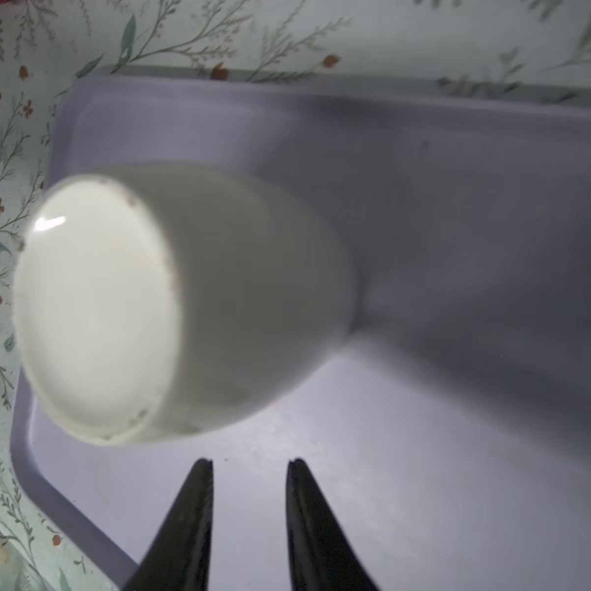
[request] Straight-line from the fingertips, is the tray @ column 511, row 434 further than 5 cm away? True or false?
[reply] true
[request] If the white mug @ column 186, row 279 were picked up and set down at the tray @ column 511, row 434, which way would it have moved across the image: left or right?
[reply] right
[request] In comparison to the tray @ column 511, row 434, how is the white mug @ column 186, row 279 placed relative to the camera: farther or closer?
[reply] closer
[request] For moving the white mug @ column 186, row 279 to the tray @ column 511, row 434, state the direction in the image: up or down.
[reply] down
